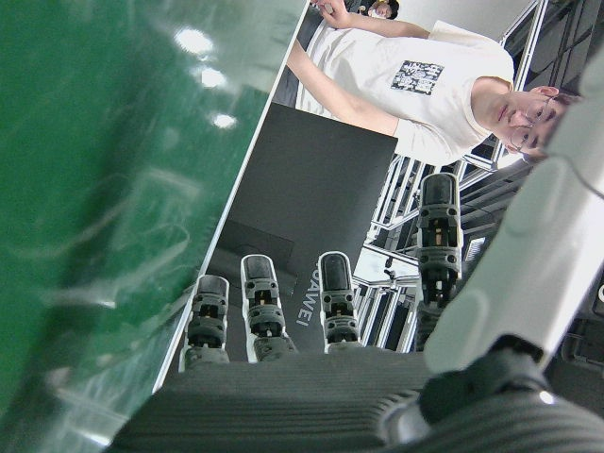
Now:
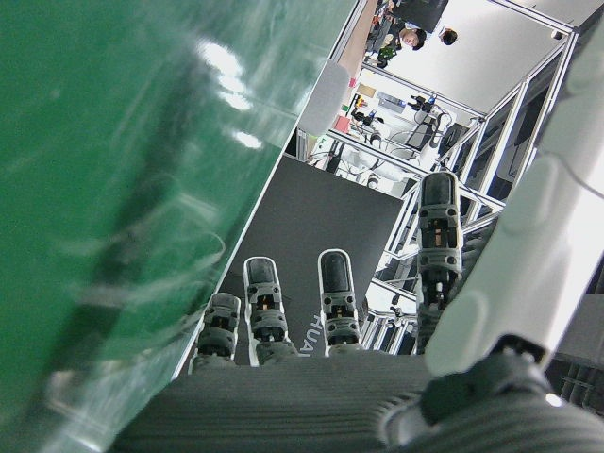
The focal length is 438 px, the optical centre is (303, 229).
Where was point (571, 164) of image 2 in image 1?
moved
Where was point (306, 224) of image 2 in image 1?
[300, 169]
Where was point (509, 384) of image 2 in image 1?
on the gripper
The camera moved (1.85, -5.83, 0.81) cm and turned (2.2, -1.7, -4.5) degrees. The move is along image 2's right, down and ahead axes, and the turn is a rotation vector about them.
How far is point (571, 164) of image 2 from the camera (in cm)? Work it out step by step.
In image 1: it moved, so can't triangulate
Depth by eye ≈ 6.9 cm
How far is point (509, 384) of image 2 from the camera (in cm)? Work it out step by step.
In image 1: it moves with the camera, so can't triangulate
Depth by eye ≈ 6.6 cm
